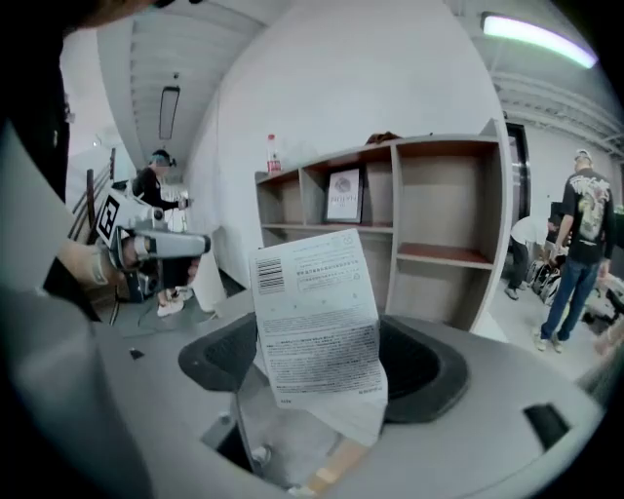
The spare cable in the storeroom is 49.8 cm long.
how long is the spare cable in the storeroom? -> The spare cable is 49.8 cm long.
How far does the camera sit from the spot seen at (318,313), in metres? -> About 0.089 m.
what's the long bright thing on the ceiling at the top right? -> a ceiling light
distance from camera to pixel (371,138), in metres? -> About 0.314 m.
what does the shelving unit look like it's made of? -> It looks like wood or wood-effect board.
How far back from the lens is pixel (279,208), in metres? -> About 0.792 m.
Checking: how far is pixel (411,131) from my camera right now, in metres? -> About 0.337 m.
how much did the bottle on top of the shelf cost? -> Can't tell its price from the photo.
